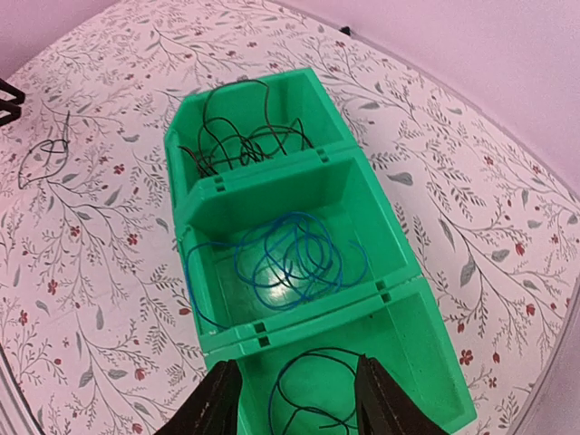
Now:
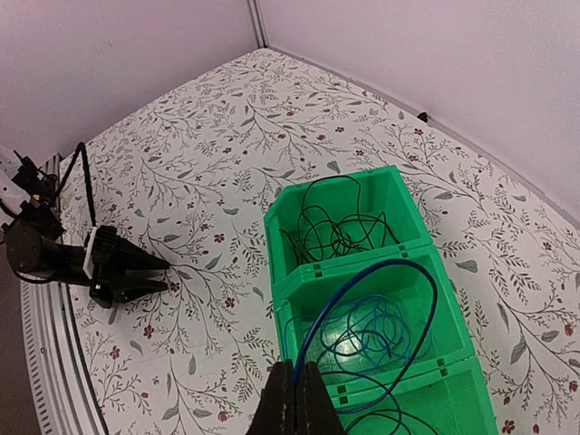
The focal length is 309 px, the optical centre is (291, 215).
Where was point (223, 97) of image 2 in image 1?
[128, 26]
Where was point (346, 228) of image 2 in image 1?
[257, 141]
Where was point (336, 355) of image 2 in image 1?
[256, 288]
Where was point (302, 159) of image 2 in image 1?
[209, 76]
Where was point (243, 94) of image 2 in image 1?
[149, 20]
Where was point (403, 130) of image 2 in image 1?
[323, 42]
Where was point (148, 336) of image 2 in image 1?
[52, 292]
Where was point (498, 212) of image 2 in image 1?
[432, 123]
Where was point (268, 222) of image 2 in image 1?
[168, 141]
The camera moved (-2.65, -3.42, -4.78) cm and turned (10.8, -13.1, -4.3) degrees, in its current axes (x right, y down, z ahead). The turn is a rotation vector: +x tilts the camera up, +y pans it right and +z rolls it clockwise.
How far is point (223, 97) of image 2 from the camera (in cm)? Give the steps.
In image 1: (128, 26)
Lens distortion: too large to triangulate
Estimated depth ≈ 69.9 cm
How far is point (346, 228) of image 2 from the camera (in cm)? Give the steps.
In image 1: (257, 141)
Lens distortion: small
Corrected for the turn = (257, 141) rotated by (-10.8, 13.1, 4.3) degrees = (331, 201)
Disparity in y = 201 - 228 = -27 px
Pixels from centre = 201 - 215 = -14 px
Depth = (focal length · move down - pixels from centre · move ahead) / disparity = (309 · (-3.42) - (-14) · (-4.78)) / (-27) = (-1056.78 - 66.92) / (-27) = -1123.7 / (-27) = 41.6 cm
